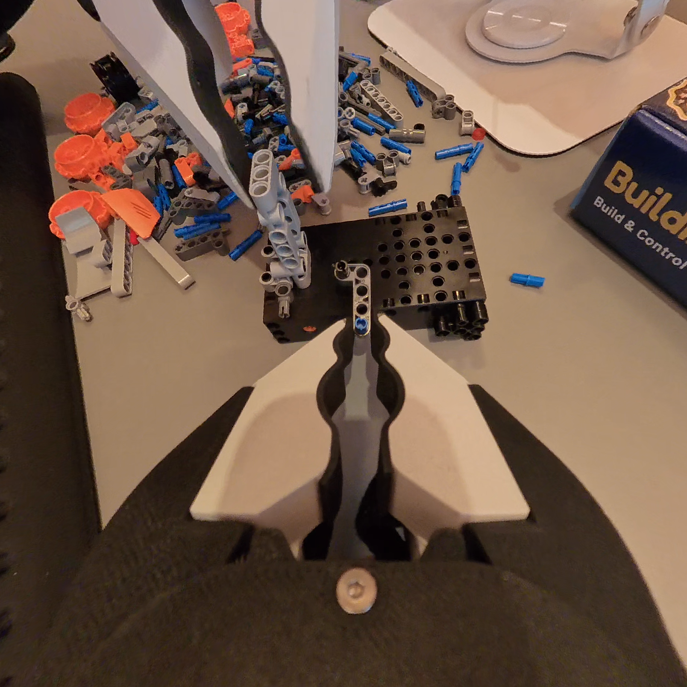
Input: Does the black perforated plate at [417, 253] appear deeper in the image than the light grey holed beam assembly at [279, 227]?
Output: Yes
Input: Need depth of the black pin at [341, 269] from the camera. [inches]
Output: I'd estimate 6.1 inches.
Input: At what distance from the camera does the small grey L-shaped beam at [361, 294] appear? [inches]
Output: About 6.1 inches from the camera.
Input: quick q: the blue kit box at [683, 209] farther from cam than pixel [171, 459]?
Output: Yes
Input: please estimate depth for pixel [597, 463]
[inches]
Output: 5.4 inches.
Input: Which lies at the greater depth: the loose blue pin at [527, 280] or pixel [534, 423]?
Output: The loose blue pin at [527, 280], it's more distant.
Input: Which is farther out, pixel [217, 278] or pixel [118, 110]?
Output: I'd go with pixel [118, 110].
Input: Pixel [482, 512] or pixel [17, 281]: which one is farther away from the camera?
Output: I'd go with pixel [17, 281].
